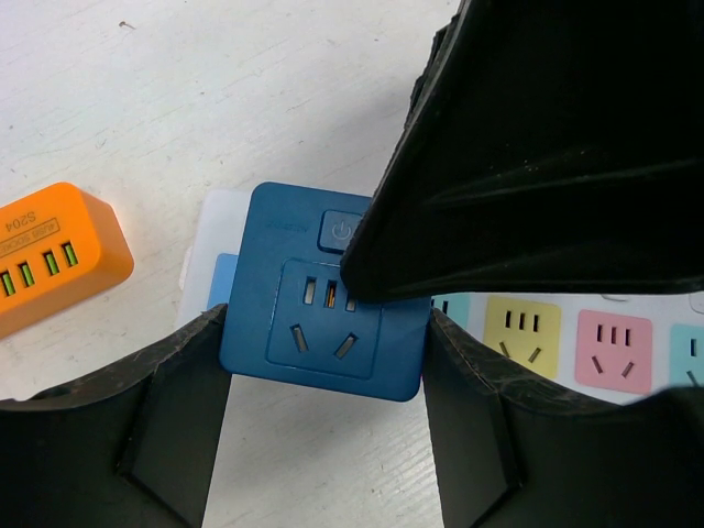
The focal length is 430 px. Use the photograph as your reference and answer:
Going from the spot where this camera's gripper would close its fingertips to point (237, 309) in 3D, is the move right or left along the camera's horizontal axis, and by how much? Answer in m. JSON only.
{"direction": "left", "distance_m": 0.026}

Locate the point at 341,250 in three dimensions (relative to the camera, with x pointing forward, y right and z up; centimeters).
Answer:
(12.8, -0.1, 0.5)

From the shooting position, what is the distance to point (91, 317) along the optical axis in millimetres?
227

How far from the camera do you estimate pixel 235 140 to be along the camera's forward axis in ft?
0.800

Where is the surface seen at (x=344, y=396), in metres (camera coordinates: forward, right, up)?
(0.219, 0.001, -0.065)

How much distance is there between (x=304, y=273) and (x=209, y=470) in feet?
0.200

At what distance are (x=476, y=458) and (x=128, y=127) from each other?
0.251 meters

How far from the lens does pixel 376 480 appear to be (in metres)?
0.212

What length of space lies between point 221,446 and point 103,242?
4.55 inches

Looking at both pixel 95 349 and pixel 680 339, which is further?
pixel 95 349

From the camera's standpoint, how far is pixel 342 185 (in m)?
0.239

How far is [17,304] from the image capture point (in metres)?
0.199

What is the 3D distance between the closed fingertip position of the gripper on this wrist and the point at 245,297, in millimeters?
33

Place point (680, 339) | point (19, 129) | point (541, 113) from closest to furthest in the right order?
point (541, 113), point (680, 339), point (19, 129)

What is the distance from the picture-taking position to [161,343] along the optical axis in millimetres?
106

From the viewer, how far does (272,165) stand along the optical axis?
24.1cm

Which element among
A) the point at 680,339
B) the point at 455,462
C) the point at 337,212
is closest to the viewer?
the point at 455,462

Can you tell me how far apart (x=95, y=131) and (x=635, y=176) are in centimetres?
26.6

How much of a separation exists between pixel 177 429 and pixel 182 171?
0.587 feet

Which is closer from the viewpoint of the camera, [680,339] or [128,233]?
[680,339]

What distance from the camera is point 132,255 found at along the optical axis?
0.232 meters

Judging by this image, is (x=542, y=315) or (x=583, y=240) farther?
(x=542, y=315)

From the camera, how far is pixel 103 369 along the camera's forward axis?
0.091m

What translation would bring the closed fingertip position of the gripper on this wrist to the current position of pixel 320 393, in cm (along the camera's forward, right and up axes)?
(7.0, -0.6, -4.7)

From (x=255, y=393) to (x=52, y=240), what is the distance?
0.122m

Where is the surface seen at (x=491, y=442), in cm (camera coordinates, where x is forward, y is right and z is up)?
(7.4, 2.6, -3.0)

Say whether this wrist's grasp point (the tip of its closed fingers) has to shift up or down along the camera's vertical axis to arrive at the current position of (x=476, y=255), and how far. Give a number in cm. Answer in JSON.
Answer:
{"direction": "up", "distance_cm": 2.0}
